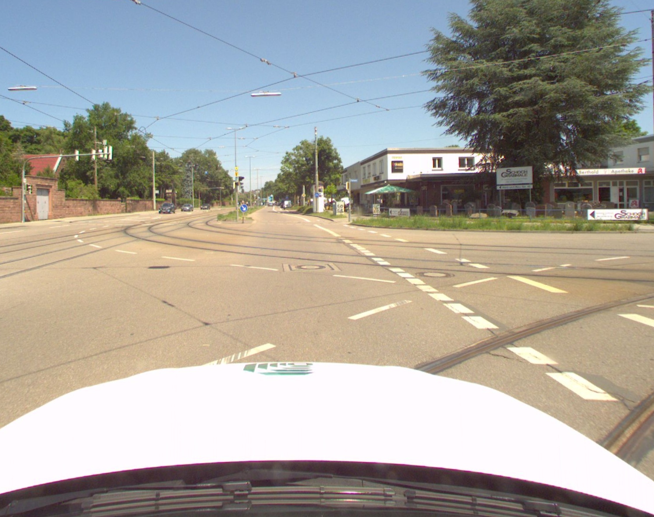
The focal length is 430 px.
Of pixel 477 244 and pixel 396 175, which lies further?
pixel 396 175

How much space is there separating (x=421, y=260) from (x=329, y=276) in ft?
12.1

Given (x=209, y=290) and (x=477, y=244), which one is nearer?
(x=209, y=290)

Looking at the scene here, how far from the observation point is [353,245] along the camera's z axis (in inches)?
582

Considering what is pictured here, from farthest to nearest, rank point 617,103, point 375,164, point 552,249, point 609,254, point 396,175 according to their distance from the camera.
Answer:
point 375,164, point 396,175, point 617,103, point 552,249, point 609,254

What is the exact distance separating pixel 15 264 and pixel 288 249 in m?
7.55

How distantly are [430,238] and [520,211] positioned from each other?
1574cm

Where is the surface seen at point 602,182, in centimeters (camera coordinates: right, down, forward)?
(2508, -722, 4251)

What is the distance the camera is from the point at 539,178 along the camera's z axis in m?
34.5

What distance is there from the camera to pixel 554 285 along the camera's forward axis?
26.4 feet

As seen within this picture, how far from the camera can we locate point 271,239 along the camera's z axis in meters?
17.4

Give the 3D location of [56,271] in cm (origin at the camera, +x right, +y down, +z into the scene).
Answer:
(-592, 30, 876)

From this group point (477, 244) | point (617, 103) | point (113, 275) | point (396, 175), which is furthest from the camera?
point (396, 175)

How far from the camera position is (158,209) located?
75.5 m

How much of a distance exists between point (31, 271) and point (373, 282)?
24.0ft

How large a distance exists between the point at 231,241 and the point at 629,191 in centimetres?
4080

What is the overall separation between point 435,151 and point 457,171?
3228 millimetres

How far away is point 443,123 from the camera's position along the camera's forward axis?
33.5 meters

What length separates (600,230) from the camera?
23.2 meters

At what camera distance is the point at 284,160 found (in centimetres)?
6917

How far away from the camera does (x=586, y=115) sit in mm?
29385

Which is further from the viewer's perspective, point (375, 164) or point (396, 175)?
point (375, 164)

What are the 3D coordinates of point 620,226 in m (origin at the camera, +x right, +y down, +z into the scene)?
(14.34, -1.75, 23.27)
